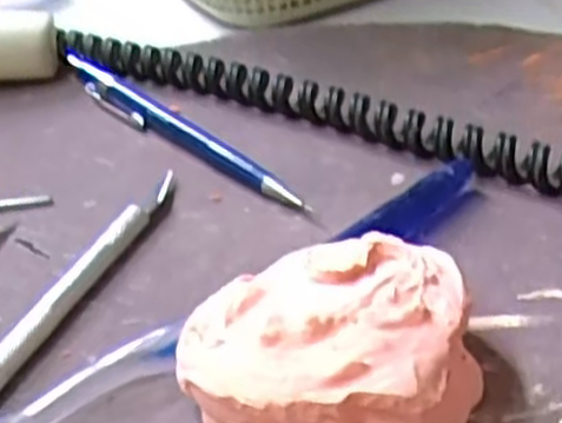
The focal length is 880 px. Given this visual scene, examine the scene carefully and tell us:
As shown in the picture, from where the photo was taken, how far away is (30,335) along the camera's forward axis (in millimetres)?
234

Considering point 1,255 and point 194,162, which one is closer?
point 1,255

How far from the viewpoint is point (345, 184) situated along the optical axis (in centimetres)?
28.6

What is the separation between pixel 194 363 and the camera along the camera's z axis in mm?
197

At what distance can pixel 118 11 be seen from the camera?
0.481 metres

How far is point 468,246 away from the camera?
0.256 metres

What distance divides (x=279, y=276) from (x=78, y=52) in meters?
0.188

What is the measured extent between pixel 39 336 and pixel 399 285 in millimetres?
100

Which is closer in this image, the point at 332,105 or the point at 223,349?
the point at 223,349

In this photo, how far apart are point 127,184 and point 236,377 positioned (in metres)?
0.123

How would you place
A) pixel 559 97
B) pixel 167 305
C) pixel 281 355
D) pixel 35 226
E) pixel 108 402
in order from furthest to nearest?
pixel 559 97 → pixel 35 226 → pixel 167 305 → pixel 108 402 → pixel 281 355

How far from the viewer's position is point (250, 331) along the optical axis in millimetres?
192

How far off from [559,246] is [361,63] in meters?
0.120

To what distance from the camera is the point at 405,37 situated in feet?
1.140

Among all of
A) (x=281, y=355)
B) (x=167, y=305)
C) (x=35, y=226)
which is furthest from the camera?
(x=35, y=226)

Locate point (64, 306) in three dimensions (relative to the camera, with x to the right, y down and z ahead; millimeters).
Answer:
(-60, 27, 242)

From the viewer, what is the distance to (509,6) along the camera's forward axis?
0.398 m

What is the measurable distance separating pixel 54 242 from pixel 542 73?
0.185m

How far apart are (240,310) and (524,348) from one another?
0.075 m

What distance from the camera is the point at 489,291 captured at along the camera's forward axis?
0.241m

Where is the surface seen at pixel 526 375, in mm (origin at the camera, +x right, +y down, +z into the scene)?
(59, 40, 217)

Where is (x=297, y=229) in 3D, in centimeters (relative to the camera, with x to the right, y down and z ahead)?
(0.5, 0.5, 26.8)
